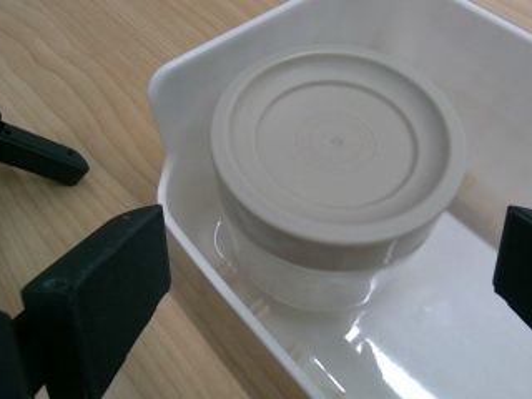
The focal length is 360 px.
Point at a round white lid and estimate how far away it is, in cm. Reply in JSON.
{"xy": [339, 142], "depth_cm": 11.6}
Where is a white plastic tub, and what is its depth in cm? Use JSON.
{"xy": [434, 343], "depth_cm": 16.6}
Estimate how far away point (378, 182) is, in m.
0.108
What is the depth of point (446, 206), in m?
0.098
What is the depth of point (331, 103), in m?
0.124
